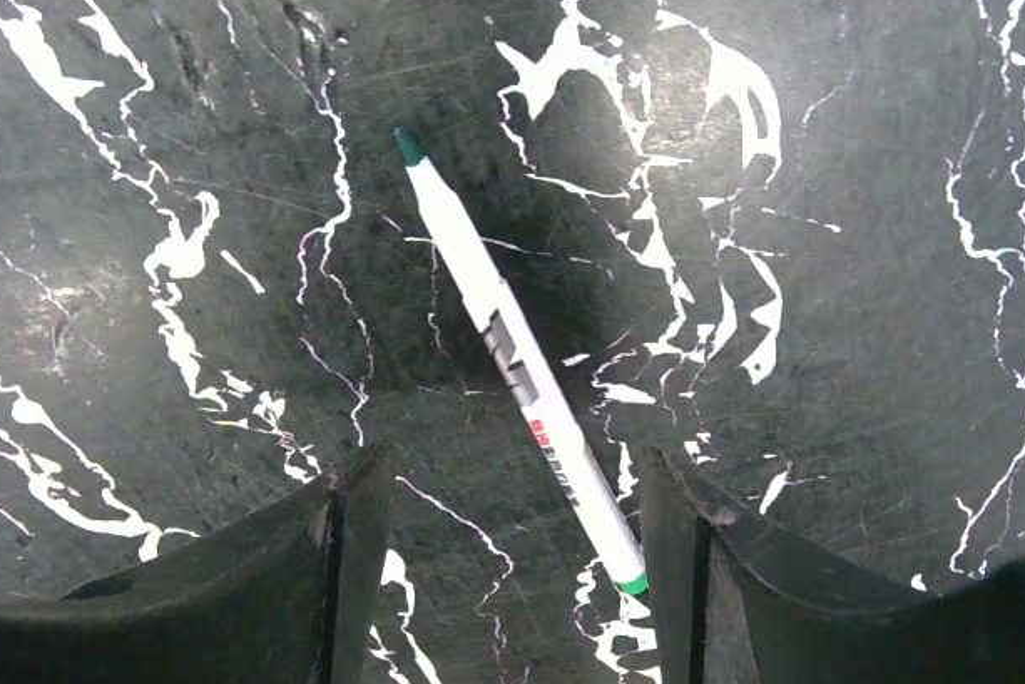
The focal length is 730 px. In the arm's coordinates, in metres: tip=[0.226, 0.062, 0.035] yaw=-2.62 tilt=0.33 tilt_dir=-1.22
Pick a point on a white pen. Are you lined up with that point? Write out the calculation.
White pen: at (489, 298)
Going straight down, the gripper lands at: (510, 409)
Offset right in the picture ≈ -0.004 m
Offset up in the picture ≈ 0.028 m
Picture right, in the arm's axes = (cos(yaw), sin(yaw)) = (cos(-2.62), sin(-2.62)) = (-0.867, -0.498)
Picture up, in the arm's axes = (-sin(yaw), cos(yaw)) = (0.498, -0.867)
Move = offset right · picture right + offset up · picture up = -0.004 · (-0.867, -0.498) + 0.028 · (0.498, -0.867) = (0.017, -0.022) m
Target = tip + move = (0.226, 0.062) + (0.017, -0.022) = (0.243, 0.040) m
Length of the move = √(0.017² + (-0.022)²) = 0.028 m
Lined up (within 0.02 m)? 0.028 ≥ 0.02, so no
